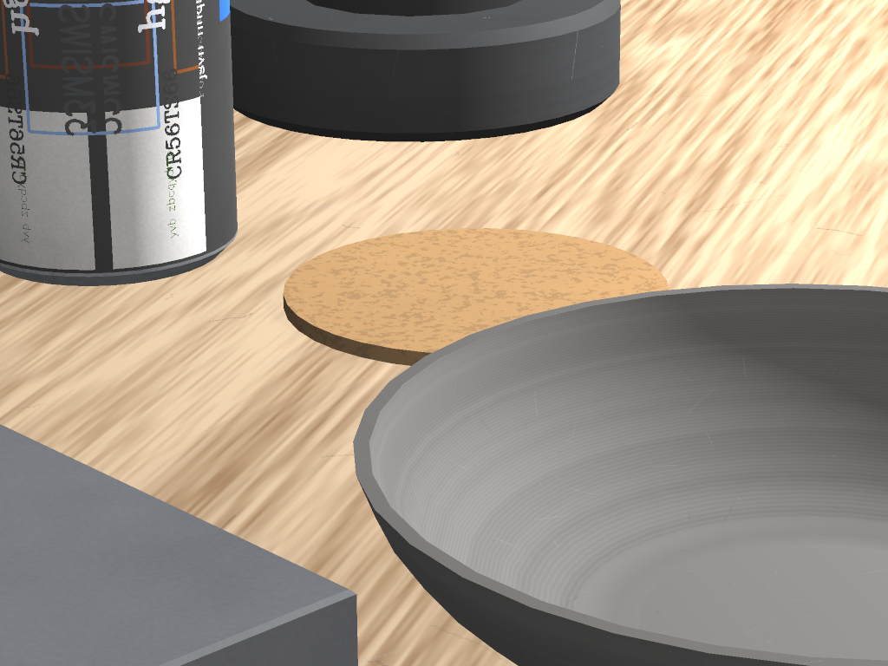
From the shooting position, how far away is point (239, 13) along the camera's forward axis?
2.779 ft

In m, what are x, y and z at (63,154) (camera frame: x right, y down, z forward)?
(-0.099, -0.047, 0.681)

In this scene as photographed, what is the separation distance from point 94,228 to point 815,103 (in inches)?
11.27

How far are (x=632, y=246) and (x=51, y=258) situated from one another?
0.527 feet

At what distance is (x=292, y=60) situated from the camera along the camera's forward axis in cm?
82.7

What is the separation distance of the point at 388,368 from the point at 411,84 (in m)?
0.199

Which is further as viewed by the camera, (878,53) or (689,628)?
(878,53)

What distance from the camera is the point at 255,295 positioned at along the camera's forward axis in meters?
0.690

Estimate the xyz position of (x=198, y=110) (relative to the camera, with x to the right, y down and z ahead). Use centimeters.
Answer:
(-6.5, -5.9, 69.2)

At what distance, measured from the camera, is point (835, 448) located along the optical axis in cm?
55.3

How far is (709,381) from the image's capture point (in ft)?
1.838

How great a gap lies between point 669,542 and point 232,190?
0.750ft

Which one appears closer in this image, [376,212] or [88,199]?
[88,199]

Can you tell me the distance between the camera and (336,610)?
14.69 inches

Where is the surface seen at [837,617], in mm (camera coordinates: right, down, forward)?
(75, 54, 499)

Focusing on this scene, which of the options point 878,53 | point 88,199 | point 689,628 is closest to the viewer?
point 689,628

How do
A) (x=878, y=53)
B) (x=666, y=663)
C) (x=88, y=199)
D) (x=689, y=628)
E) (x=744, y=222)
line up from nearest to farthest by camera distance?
(x=666, y=663) < (x=689, y=628) < (x=88, y=199) < (x=744, y=222) < (x=878, y=53)

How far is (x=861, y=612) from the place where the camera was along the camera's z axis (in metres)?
0.501

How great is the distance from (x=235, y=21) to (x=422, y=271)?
0.605 feet

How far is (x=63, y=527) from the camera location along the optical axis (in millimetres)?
396

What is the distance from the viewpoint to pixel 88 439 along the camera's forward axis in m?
0.596

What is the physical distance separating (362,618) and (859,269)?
24.7 centimetres

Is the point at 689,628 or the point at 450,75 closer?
the point at 689,628
